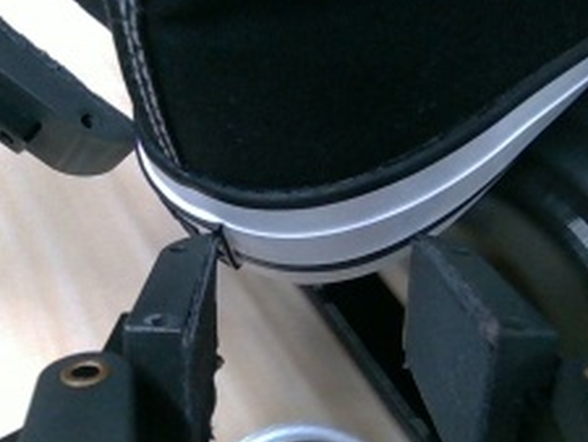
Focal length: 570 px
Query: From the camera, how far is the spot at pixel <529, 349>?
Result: 7.1 centimeters.
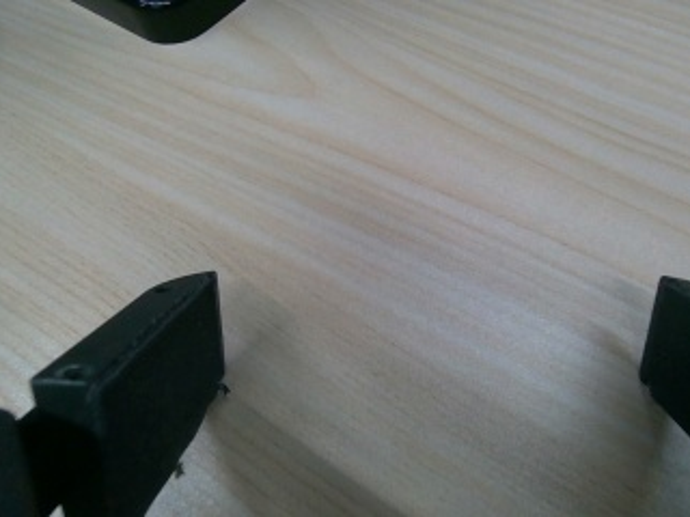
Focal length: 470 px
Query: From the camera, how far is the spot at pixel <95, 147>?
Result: 13.7 centimeters.
